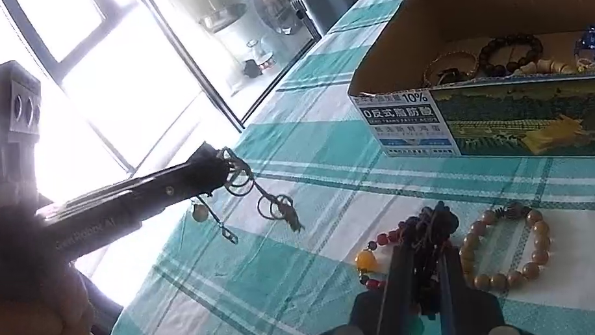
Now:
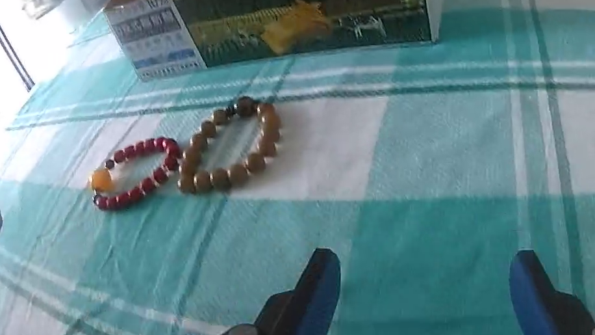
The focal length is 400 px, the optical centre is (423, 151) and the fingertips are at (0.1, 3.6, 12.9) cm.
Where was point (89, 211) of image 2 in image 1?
[353, 286]
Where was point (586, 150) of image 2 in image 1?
out of view
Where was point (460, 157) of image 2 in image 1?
out of view
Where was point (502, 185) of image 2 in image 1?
out of view
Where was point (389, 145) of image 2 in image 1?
out of view
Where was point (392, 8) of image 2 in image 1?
out of view
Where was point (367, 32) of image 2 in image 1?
out of view
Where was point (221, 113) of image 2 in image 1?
[490, 213]
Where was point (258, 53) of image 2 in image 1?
[516, 151]
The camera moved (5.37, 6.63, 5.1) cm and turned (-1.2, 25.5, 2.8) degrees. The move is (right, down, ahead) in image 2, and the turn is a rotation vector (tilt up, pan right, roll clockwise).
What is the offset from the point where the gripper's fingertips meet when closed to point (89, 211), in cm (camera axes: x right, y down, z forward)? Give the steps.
Same point in image 1: (353, 286)
Lens distortion: too large to triangulate
Depth ≈ 20.2 cm
Right of the camera ≈ -23.0 cm
Down from the camera ≈ 4.1 cm
From the fingertips = (right, down, depth) - fingertips = (-23.0, 4.1, 20.2) - (0.1, 3.6, 12.9) = (-23.1, 0.5, 7.3) cm
Is that point where the fingertips would close? no
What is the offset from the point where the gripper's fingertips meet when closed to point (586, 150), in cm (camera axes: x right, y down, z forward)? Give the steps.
Same point in image 1: out of view, so can't triangulate
Depth ≈ 19.6 cm
Right of the camera ≈ 8.5 cm
Down from the camera ≈ 0.0 cm
From the fingertips = (right, down, depth) - fingertips = (8.5, 0.0, 19.6) - (0.1, 3.6, 12.9) = (8.4, -3.6, 6.7) cm
Is that point where the fingertips would close? no
